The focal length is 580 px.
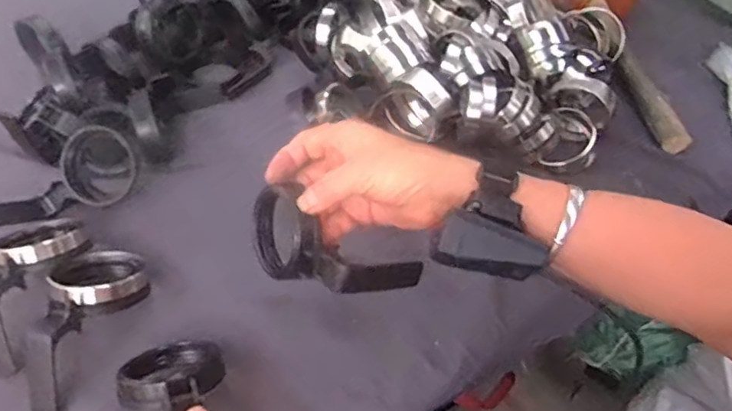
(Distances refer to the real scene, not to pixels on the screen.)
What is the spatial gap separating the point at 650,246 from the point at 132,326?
0.40 meters

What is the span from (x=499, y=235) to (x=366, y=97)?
34.5cm

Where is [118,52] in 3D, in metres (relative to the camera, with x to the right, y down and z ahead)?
(-0.254, -0.157, 0.613)

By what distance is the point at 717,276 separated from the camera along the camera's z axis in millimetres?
337

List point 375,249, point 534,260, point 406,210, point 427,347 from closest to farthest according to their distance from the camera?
1. point 534,260
2. point 406,210
3. point 427,347
4. point 375,249

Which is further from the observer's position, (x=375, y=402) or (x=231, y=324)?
(x=231, y=324)

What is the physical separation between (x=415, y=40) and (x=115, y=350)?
403 millimetres

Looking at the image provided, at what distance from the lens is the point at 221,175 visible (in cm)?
59.0

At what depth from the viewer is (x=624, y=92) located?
2.001ft

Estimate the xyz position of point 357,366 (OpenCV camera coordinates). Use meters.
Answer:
(-0.006, 0.125, 0.448)

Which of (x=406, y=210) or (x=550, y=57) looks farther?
(x=550, y=57)

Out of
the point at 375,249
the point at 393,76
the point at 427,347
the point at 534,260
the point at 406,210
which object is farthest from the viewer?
the point at 393,76

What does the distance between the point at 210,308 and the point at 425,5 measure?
15.31 inches

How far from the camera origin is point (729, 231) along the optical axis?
35.3 centimetres

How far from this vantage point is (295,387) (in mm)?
445

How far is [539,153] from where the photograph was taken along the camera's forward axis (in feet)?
1.95

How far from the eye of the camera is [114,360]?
0.46 metres

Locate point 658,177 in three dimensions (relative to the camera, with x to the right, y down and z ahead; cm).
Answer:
(29.6, -2.9, 57.5)

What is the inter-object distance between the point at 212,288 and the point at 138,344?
0.237 ft

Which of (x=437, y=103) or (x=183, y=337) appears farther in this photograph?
(x=437, y=103)

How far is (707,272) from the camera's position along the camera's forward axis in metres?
0.34

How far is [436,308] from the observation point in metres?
0.47

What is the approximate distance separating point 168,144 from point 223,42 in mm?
168
